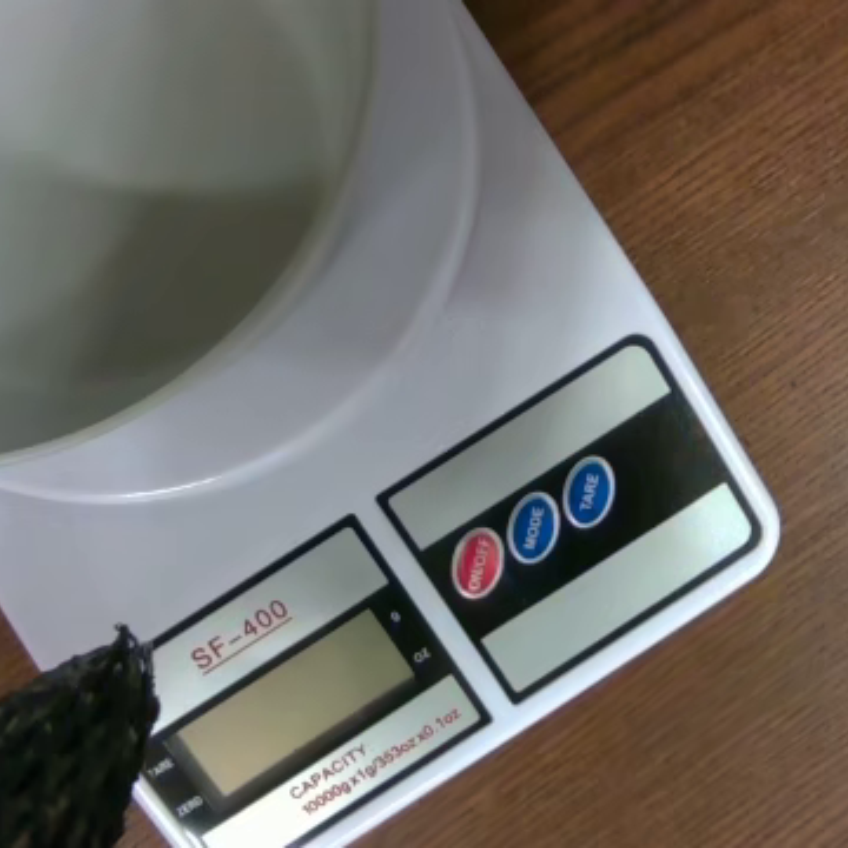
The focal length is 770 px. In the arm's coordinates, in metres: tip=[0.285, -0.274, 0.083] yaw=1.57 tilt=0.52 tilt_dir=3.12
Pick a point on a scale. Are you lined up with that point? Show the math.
Scale: pixel (411, 521)
Where the gripper would land: (515, 599)
Offset right in the picture: about -0.023 m
Offset up in the picture: about 0.017 m
Picture right, in the arm's axes = (cos(yaw), sin(yaw)) = (cos(1.57), sin(1.57)) = (0.001, 1.000)
Picture up, in the arm's axes = (-sin(yaw), cos(yaw)) = (-1.000, 0.001)
Move = offset right * picture right + offset up * picture up = -0.023 * (0.001, 1.000) + 0.017 * (-1.000, 0.001) = (-0.017, -0.023) m
New position = tip + move = (0.285, -0.274) + (-0.017, -0.023) = (0.268, -0.297) m
Length of the move = sqrt((-0.017)^2 + (-0.023)^2) = 0.029 m
Lined up (within 0.02 m)? 0.029 >= 0.02, so no
